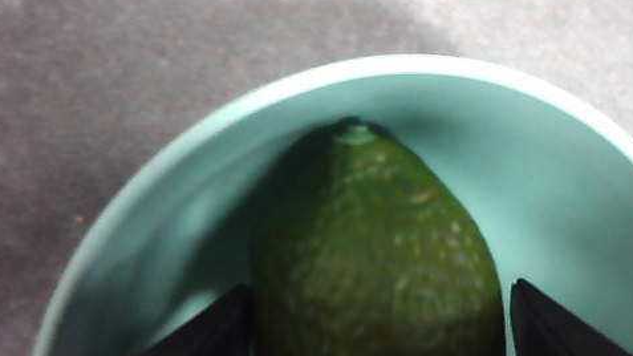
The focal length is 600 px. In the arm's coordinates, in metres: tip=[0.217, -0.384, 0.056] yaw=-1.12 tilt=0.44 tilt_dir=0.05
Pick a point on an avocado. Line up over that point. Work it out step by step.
Avocado: at (378, 312)
Spot straight below the gripper: (389, 299)
Offset right in the picture ≈ -0.006 m
Offset up in the picture ≈ 0.004 m
Picture right, in the arm's axes = (cos(yaw), sin(yaw)) = (cos(-1.12), sin(-1.12)) = (0.436, -0.900)
Picture up, in the arm's axes = (-sin(yaw), cos(yaw)) = (0.900, 0.436)
Move = offset right * picture right + offset up * picture up = -0.006 * (0.436, -0.900) + 0.004 * (0.900, 0.436) = (0.001, 0.007) m
Goal = tip + move = (0.217, -0.384) + (0.001, 0.007) = (0.218, -0.377) m
Length of the move = sqrt(0.001^2 + 0.007^2) = 0.007 m
Lined up already (within 0.02 m)? 0.007 < 0.02, so yes
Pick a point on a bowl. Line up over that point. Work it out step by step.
Bowl: at (579, 214)
Spot straight below the gripper: (389, 299)
Offset right in the picture ≈ 0.041 m
Offset up in the picture ≈ 0.017 m
Picture right, in the arm's axes = (cos(yaw), sin(yaw)) = (cos(-1.12), sin(-1.12)) = (0.436, -0.900)
Picture up, in the arm's axes = (-sin(yaw), cos(yaw)) = (0.900, 0.436)
Move = offset right * picture right + offset up * picture up = 0.041 * (0.436, -0.900) + 0.017 * (0.900, 0.436) = (0.033, -0.029) m
Goal = tip + move = (0.217, -0.384) + (0.033, -0.029) = (0.250, -0.413) m
Length of the move = sqrt(0.033^2 + (-0.029)^2) = 0.044 m
Lined up already (within 0.02 m)? 0.044 >= 0.02, so no
